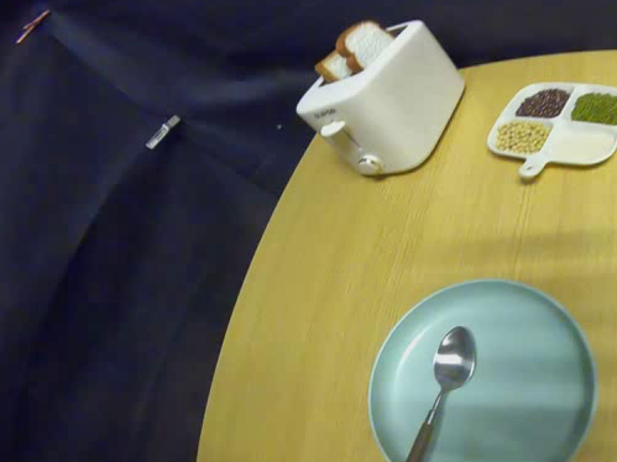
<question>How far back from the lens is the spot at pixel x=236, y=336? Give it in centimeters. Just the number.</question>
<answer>60.6</answer>
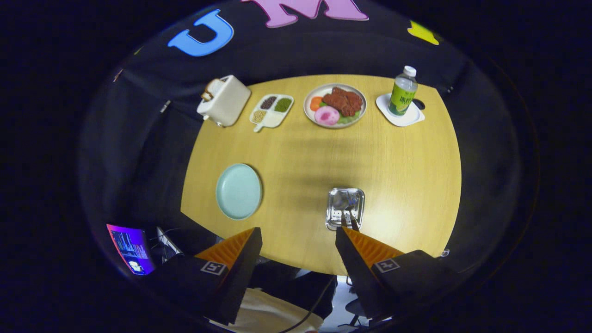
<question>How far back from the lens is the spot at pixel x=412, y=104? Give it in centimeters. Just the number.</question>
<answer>33.4</answer>
